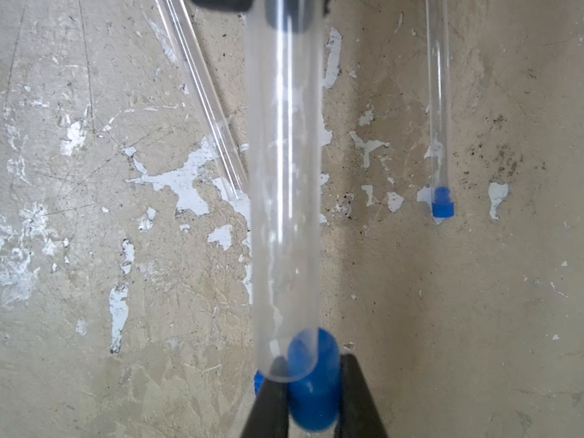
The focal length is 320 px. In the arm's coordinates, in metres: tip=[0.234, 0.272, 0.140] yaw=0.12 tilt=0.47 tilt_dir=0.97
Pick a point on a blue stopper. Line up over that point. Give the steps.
Blue stopper: pixel (314, 397)
Where the gripper would land: (311, 375)
Offset right in the image ≈ -0.004 m
Offset up in the image ≈ 0.006 m, after correcting for the viewing angle (in raw pixels, the point is below the landing spot)
Image right, in the arm's axes = (cos(yaw), sin(yaw)) = (cos(0.12), sin(0.12)) = (0.993, 0.120)
Image up, in the arm's axes = (-sin(yaw), cos(yaw)) = (-0.120, 0.993)
Move = offset right * image right + offset up * image up = -0.004 * (0.993, 0.120) + 0.006 * (-0.120, 0.993) = (-0.005, 0.005) m
New position = tip + move = (0.234, 0.272) + (-0.005, 0.005) = (0.229, 0.277) m
Length of the move = sqrt((-0.005)^2 + 0.005^2) = 0.007 m
Lined up to begin with (within 0.02 m)? 0.007 < 0.02, so yes
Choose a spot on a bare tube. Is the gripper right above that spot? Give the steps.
Bare tube: pixel (193, 56)
Where the gripper would land: (311, 375)
Offset right in the image ≈ -0.033 m
Offset up in the image ≈ 0.115 m
Image right, in the arm's axes = (cos(yaw), sin(yaw)) = (cos(0.12), sin(0.12)) = (0.993, 0.120)
Image up, in the arm's axes = (-sin(yaw), cos(yaw)) = (-0.120, 0.993)
Move = offset right * image right + offset up * image up = -0.033 * (0.993, 0.120) + 0.115 * (-0.120, 0.993) = (-0.047, 0.110) m
New position = tip + move = (0.234, 0.272) + (-0.047, 0.110) = (0.187, 0.382) m
Length of the move = sqrt((-0.047)^2 + 0.110^2) = 0.120 m
Lined up (within 0.02 m)? 0.120 >= 0.02, so no
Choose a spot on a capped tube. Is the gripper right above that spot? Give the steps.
Capped tube: pixel (437, 82)
Where the gripper would land: (311, 375)
Offset right in the image ≈ 0.138 m
Offset up in the image ≈ 0.110 m
Image right, in the arm's axes = (cos(yaw), sin(yaw)) = (cos(0.12), sin(0.12)) = (0.993, 0.120)
Image up, in the arm's axes = (-sin(yaw), cos(yaw)) = (-0.120, 0.993)
Move = offset right * image right + offset up * image up = 0.138 * (0.993, 0.120) + 0.110 * (-0.120, 0.993) = (0.124, 0.126) m
New position = tip + move = (0.234, 0.272) + (0.124, 0.126) = (0.358, 0.398) m
Length of the move = sqrt(0.124^2 + 0.126^2) = 0.177 m
Lined up (within 0.02 m)? 0.177 >= 0.02, so no
